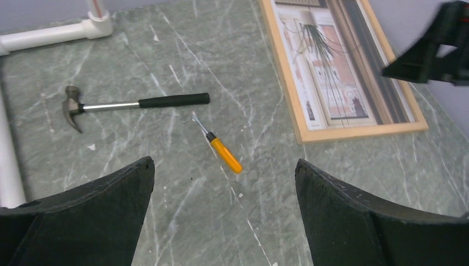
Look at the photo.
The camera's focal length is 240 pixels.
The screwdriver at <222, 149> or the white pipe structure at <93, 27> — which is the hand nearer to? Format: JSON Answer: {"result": "screwdriver"}
